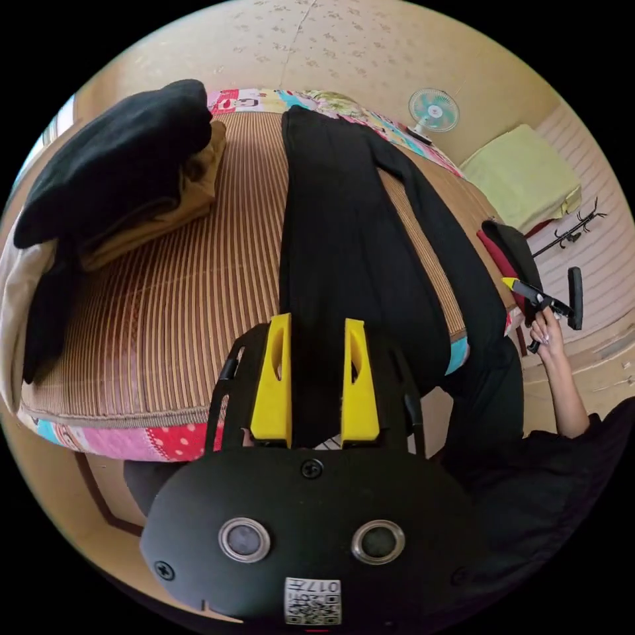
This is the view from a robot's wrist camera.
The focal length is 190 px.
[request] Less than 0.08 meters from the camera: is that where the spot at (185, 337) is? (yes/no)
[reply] No
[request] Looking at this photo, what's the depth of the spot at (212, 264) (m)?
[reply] The camera is 0.183 meters from the spot at (212, 264).
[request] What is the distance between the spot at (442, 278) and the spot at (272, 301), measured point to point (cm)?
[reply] Roughly 26.2 centimeters in a straight line.
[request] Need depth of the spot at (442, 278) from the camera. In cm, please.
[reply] The depth is 26.2 centimeters.
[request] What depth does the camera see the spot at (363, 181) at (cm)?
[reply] Approximately 28.4 centimeters.
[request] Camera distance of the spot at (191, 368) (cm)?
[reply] Somewhere near 14.6 centimeters.
